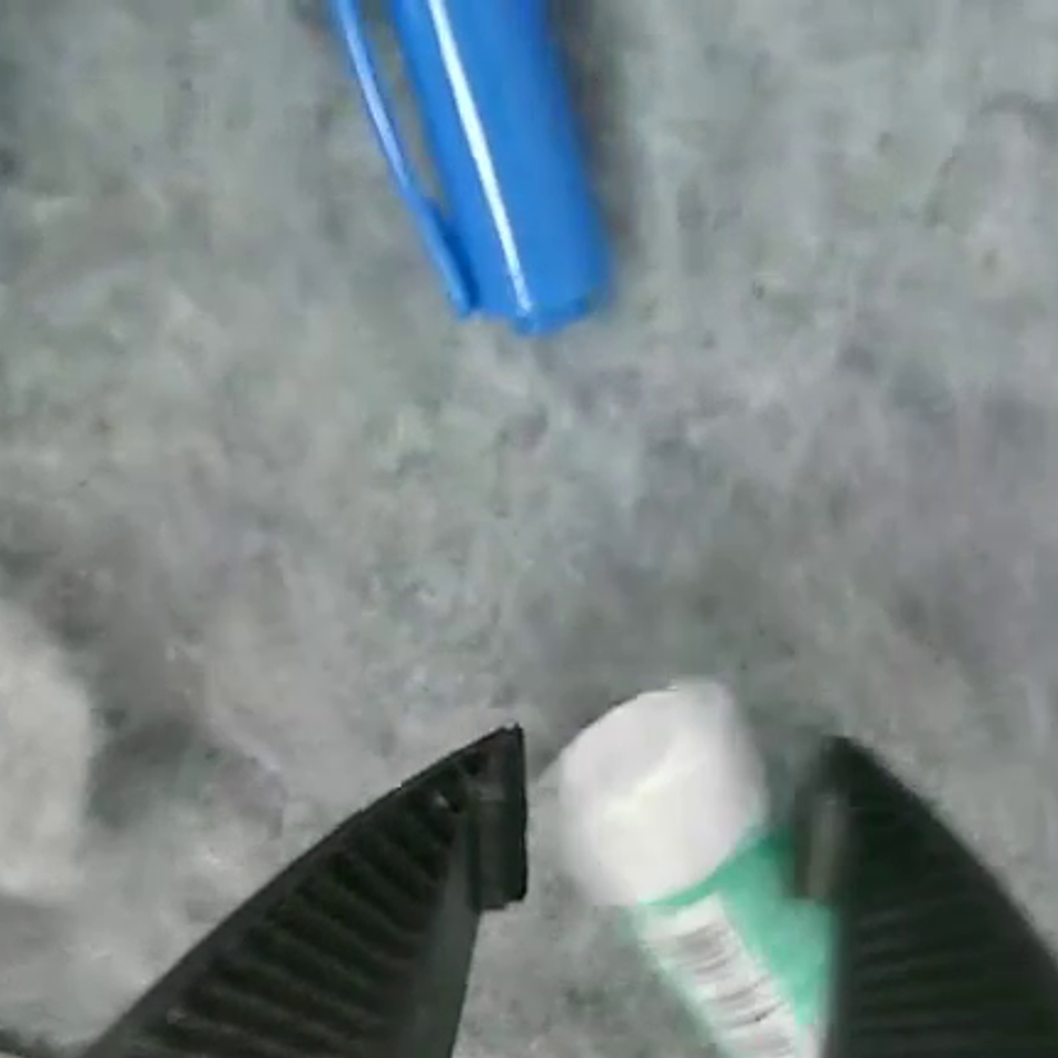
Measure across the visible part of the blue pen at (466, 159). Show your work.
Real span ≈ 1.6 cm
Endpoints: (395, 177), (576, 133)
Apparent span = √((576 - 395)² + (177 - 133)²) = 186 px
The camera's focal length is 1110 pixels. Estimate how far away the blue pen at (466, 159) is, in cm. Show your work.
Distance from the camera = focal length · real span / apparent span = 1110 · 1.6 / 186 = 9.5 cm
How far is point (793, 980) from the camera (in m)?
0.114
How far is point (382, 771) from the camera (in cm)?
12.9
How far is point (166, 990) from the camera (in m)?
0.087
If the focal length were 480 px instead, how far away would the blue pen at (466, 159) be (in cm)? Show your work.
Distance from the camera = focal length · real span / apparent span = 480 · 1.6 / 186 = 4.1 cm
